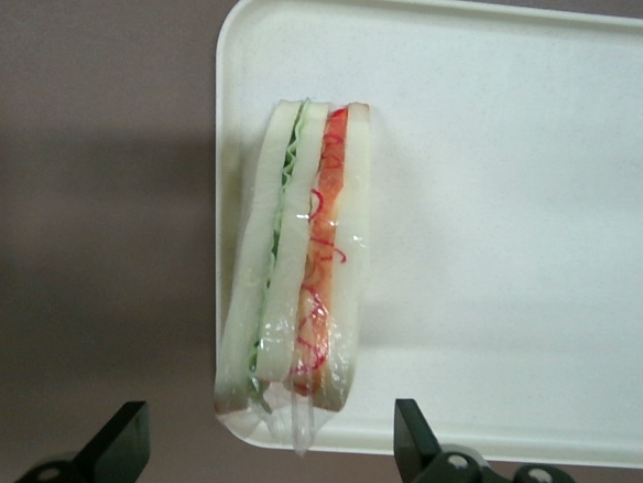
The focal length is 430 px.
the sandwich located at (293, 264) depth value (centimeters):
17.3
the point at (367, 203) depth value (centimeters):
19.8
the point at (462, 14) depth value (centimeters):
20.9
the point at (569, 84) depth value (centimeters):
21.8
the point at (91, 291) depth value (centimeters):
26.1
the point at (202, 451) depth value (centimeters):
29.8
